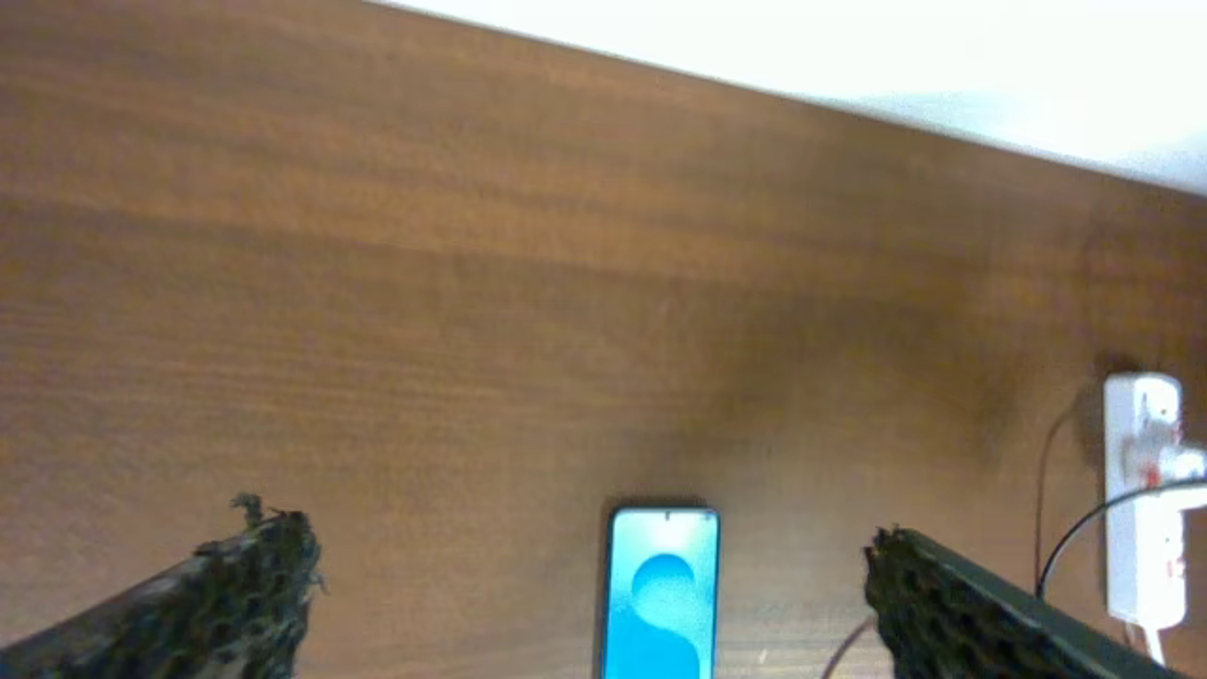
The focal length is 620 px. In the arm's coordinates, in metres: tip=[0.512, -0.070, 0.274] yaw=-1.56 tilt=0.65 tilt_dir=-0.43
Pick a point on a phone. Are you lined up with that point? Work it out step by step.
Phone: pixel (664, 540)
Spot straight below the gripper: (452, 451)
Gap right in the image ≈ 0.133 m
Gap up in the image ≈ -0.057 m
Image right, in the arm's axes = (cos(yaw), sin(yaw)) = (cos(-1.56), sin(-1.56)) = (0.011, -1.000)
Image up, in the arm's axes = (-sin(yaw), cos(yaw)) = (1.000, 0.011)
Move = gap right * image right + gap up * image up = 0.133 * (0.011, -1.000) + (-0.057) * (1.000, 0.011) = (-0.056, -0.134) m
Target = tip + move = (0.512, -0.070) + (-0.056, -0.134) = (0.456, -0.204) m
Distance to move = sqrt((-0.056)^2 + (-0.134)^2) = 0.145 m
Lined up (within 0.02 m)? 0.145 >= 0.02, so no
